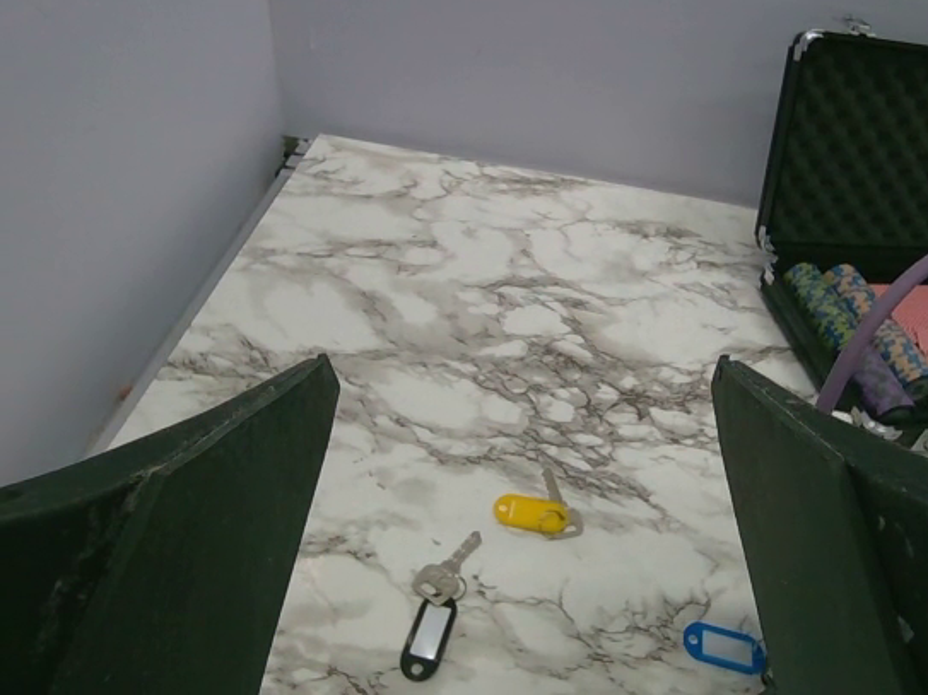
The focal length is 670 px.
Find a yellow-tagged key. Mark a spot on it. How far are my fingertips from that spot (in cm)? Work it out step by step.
Where the fingertips would meet: at (522, 377), depth ≈ 14.9 cm
Yellow-tagged key: at (544, 516), depth ≈ 43.7 cm
Forward = object depth − fingertip depth = 43.7 − 14.9 = 28.8 cm
Right of the fingertips ≈ 0.2 cm
Down from the fingertips ≈ 12.7 cm
Distance = √(forward² + right² + down²) = √(28.8² + 0.2² + 12.7²) = 31.5 cm
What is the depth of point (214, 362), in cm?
49.3
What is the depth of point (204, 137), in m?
0.581
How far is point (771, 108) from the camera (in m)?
0.727
